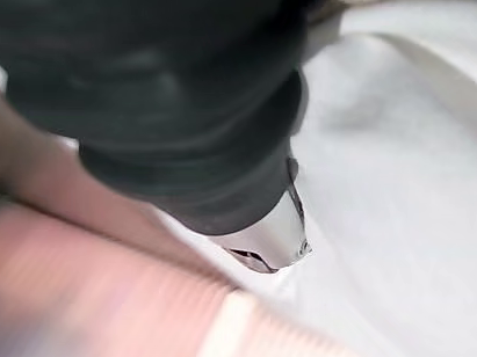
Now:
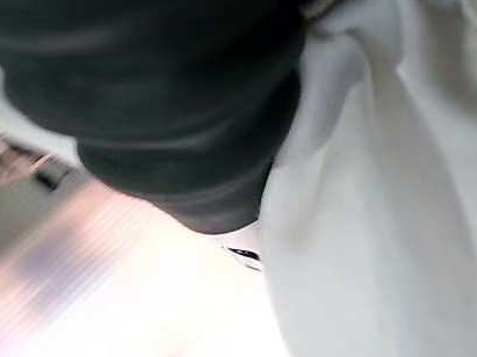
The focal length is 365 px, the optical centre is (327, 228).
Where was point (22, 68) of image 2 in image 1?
on the gripper
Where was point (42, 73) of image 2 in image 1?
on the gripper
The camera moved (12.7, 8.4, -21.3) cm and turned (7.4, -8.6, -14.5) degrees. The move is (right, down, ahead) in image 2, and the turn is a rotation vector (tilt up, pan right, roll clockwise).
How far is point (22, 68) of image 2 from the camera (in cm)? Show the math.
Match in image 1: it moves with the camera, so can't triangulate
Depth by eye ~ 10.8 cm
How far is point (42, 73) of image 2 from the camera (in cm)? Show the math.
Match in image 1: it moves with the camera, so can't triangulate
Depth by eye ~ 10.9 cm
